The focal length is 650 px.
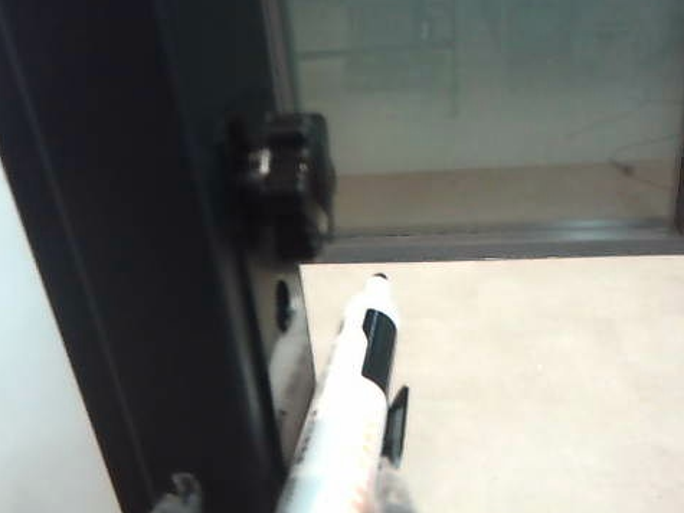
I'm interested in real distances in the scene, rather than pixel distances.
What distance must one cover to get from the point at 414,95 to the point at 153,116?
66.50 inches

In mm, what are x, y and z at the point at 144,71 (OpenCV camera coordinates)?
(-22, -21, 73)

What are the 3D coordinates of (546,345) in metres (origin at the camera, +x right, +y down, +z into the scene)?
(0.471, 0.204, 1.510)

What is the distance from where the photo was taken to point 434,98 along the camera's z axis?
5.578 feet

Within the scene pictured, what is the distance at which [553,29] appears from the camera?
5.207 feet

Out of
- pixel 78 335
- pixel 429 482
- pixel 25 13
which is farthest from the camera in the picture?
pixel 429 482

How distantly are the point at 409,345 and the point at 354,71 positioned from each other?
714 millimetres

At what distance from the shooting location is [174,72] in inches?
2.89

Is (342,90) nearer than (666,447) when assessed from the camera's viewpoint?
No

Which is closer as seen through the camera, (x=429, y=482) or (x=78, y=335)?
(x=78, y=335)

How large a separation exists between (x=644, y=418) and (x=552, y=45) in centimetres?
89.8

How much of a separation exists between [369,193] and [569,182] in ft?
1.787

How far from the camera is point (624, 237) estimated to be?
1.791 meters

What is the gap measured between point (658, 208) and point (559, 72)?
474 millimetres

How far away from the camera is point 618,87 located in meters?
1.633

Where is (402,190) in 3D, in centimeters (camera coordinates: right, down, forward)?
(17.0, -18.4, 183.4)

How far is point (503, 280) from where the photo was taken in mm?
1773

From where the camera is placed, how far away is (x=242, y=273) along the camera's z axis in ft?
0.297

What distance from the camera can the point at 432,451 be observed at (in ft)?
4.124

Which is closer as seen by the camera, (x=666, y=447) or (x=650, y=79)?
(x=666, y=447)

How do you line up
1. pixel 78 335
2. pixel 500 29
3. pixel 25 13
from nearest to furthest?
1. pixel 25 13
2. pixel 78 335
3. pixel 500 29

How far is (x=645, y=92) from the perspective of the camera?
1632mm

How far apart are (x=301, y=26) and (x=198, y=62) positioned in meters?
1.676
